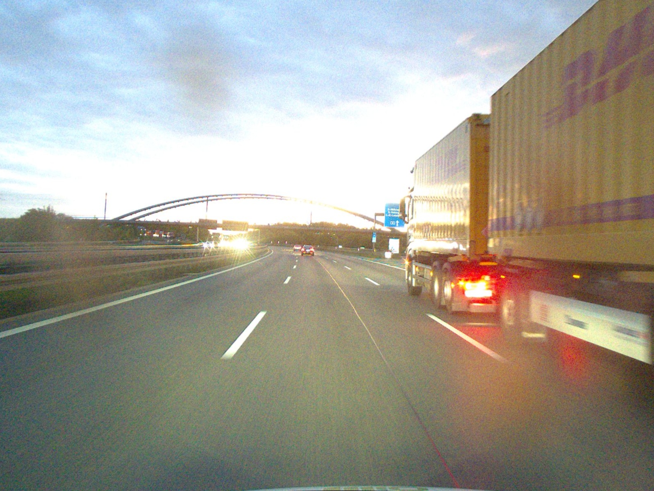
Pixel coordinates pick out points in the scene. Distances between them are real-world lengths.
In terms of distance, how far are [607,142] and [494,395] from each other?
2.72 metres

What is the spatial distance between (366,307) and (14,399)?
10669mm

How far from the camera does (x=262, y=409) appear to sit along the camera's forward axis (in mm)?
6193

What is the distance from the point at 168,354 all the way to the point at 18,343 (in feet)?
8.34

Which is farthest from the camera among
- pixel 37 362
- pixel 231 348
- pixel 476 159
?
pixel 476 159

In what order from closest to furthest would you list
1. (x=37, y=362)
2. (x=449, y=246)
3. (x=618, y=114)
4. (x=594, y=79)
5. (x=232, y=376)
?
(x=618, y=114) → (x=594, y=79) → (x=232, y=376) → (x=37, y=362) → (x=449, y=246)

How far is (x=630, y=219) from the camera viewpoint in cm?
611

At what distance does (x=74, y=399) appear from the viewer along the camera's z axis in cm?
653

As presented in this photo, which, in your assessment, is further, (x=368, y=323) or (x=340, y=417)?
(x=368, y=323)

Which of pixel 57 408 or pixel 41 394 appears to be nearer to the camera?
pixel 57 408

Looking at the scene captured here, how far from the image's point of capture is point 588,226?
23.6 feet

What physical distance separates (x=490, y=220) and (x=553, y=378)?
439cm

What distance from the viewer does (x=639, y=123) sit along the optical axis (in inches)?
236

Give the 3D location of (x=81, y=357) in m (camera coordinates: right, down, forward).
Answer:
(-3.29, 1.43, 8.95)

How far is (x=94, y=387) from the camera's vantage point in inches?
278

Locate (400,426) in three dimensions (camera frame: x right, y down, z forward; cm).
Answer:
(63, 148, 566)

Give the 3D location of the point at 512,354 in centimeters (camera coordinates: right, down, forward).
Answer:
(265, 148, 941)

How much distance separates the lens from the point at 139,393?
22.3 feet

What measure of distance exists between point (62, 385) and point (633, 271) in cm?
646

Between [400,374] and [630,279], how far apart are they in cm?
283

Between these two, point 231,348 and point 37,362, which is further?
point 231,348

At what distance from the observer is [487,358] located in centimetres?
897

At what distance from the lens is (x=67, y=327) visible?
12.0 metres
